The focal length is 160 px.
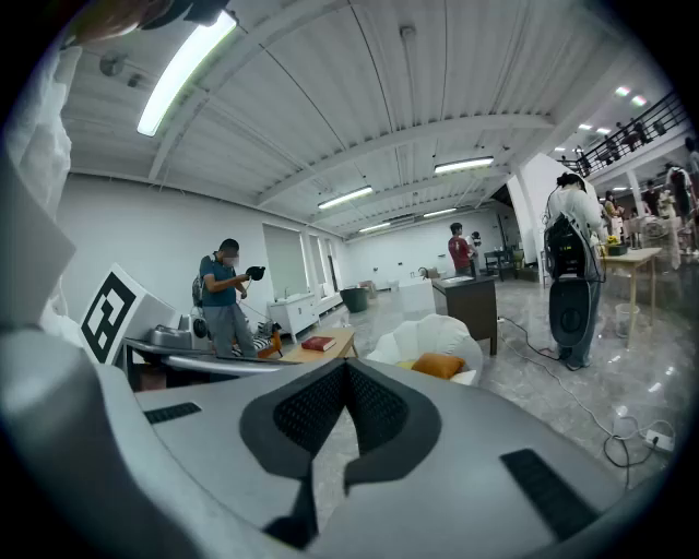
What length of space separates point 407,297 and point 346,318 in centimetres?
157.2

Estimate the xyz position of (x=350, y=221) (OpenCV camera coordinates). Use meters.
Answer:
(0.065, -1.902, 5.486)

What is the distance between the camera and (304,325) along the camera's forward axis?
3164mm

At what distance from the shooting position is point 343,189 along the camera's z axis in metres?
3.454

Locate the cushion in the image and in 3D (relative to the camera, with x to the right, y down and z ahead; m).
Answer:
(439, 366), at (0.543, 0.535, 0.836)

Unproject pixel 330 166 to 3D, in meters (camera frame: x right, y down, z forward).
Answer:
(-0.273, -1.699, 2.262)

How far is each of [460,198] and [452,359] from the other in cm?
563.0

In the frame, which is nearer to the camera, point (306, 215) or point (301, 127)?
point (301, 127)

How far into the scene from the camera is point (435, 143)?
2.161 metres

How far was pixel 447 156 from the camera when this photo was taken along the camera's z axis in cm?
252.3

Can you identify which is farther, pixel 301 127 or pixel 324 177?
pixel 324 177

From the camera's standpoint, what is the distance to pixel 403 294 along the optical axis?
340.8 cm

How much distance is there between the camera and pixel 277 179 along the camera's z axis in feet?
8.345

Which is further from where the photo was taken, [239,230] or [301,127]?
[239,230]

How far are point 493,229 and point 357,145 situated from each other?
554.7cm

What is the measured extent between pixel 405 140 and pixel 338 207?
272.0 cm

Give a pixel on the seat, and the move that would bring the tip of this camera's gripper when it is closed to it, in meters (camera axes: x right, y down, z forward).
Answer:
[428, 333], offset (0.674, 0.421, 1.139)

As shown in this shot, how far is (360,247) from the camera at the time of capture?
6127mm

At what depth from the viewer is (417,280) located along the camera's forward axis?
394.5 cm
